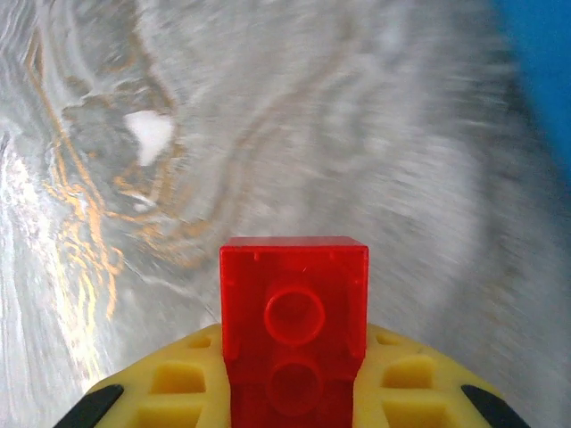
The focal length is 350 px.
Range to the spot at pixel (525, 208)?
Approx. 144 millimeters.

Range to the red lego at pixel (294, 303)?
Approx. 69 millimeters.

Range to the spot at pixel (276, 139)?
Approx. 139 millimeters.

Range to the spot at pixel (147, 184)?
Approx. 135 millimeters.

